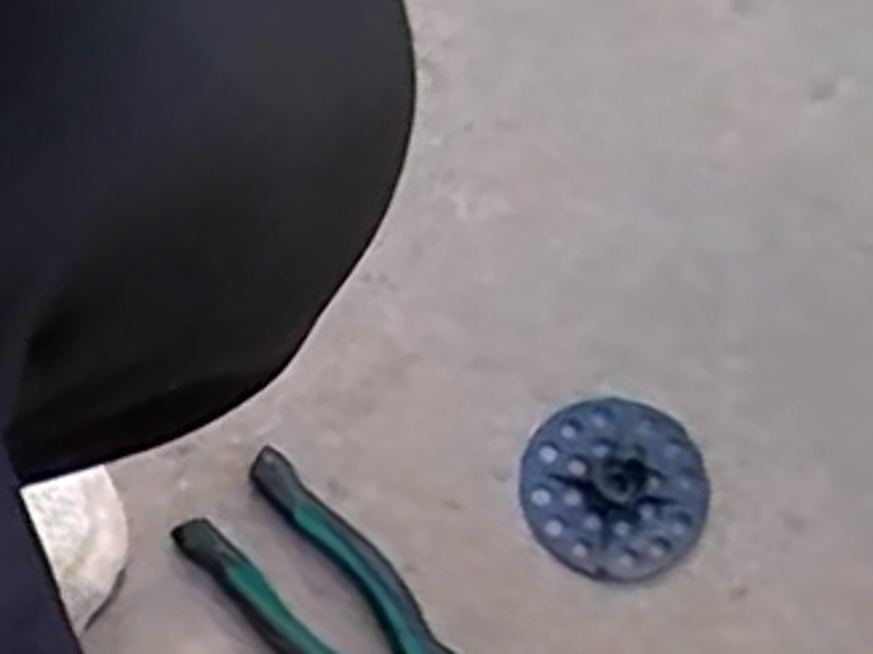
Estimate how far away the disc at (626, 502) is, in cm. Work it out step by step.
Opposite edges: (518, 491), (710, 491)
Real size ≈ 8.1 cm
Size in the image = 710 − 518 = 192 px
Focal length ≈ 1520 px
Depth = focal length × real size ÷ size in the image = 1520 × 8.1 ÷ 192 = 64.1 cm
